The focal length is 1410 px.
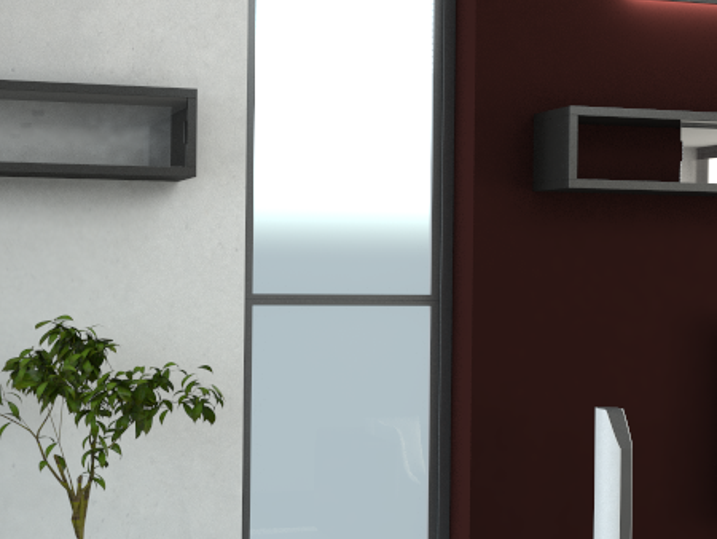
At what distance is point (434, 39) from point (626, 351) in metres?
1.46

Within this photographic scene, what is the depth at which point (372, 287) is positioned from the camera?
5.54m

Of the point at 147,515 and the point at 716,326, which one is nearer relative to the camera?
the point at 147,515

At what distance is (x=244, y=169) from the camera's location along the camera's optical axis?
5.15m

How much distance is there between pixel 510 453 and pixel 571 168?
3.72ft

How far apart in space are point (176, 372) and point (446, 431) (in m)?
1.18

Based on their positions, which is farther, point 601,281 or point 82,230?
point 601,281

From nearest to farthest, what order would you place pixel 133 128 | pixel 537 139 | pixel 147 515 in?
pixel 133 128, pixel 147 515, pixel 537 139

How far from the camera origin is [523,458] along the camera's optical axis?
5.52 m

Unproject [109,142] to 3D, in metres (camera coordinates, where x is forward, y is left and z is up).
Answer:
(4.70, 0.83, 0.42)

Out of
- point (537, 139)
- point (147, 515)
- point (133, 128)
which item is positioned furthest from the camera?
point (537, 139)

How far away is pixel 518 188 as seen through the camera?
18.1 ft

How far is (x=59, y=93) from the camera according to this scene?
4.64 m

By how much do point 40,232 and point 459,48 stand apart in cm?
181

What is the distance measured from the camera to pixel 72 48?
496 cm

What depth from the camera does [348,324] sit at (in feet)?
18.1

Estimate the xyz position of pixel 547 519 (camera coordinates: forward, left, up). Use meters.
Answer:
(5.55, -0.74, -0.97)

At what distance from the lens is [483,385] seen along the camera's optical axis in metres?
5.46

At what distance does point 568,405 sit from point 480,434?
0.38 metres

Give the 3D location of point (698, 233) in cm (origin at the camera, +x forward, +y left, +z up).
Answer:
(576, -137, 14)

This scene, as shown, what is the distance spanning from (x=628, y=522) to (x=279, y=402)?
54.0 inches

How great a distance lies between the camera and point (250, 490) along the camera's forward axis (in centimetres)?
540

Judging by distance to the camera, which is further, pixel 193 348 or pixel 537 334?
pixel 537 334
